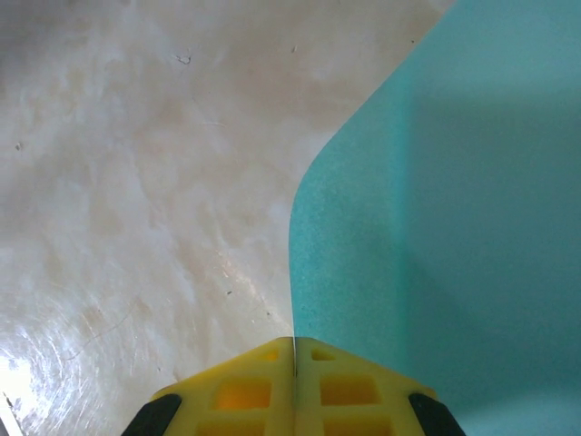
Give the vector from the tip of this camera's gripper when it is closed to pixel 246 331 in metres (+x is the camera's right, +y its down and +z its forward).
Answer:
(-0.016, 0.002, 0.029)

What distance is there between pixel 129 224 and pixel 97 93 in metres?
0.065

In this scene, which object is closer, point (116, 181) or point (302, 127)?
point (302, 127)

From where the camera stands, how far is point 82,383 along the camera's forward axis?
0.150 metres

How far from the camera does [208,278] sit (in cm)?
13.0

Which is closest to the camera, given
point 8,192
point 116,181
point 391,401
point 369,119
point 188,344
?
point 391,401

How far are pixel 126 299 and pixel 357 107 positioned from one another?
11.5cm

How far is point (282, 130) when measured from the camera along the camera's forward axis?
0.123m

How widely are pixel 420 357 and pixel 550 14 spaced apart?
0.097 m

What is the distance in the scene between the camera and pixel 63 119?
0.170 m

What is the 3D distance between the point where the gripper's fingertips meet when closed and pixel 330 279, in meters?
0.023

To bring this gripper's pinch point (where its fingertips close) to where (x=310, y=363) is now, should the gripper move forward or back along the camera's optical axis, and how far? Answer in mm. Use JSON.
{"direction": "back", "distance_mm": 18}

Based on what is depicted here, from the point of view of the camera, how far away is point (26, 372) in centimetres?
16.5

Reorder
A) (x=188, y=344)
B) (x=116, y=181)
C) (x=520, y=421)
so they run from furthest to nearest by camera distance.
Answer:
(x=116, y=181), (x=188, y=344), (x=520, y=421)

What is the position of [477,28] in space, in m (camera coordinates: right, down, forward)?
(0.053, -0.055, 0.101)

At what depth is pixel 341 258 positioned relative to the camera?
0.100 metres

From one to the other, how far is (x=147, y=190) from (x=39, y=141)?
7.9cm

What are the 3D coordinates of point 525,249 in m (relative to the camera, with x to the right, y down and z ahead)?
(0.059, 0.007, 0.088)

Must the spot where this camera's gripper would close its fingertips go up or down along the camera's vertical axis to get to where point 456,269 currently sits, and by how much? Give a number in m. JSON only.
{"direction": "up", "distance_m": 0.023}

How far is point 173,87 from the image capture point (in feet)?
0.473

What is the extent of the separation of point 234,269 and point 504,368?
85 mm

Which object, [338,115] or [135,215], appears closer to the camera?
[338,115]

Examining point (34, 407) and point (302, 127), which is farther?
point (34, 407)

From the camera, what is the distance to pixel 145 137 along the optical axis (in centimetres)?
14.8

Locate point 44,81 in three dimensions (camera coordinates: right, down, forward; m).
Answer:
(-0.125, -0.071, 0.179)

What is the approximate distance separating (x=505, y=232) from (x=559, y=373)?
3.5cm

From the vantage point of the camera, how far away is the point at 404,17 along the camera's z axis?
110mm
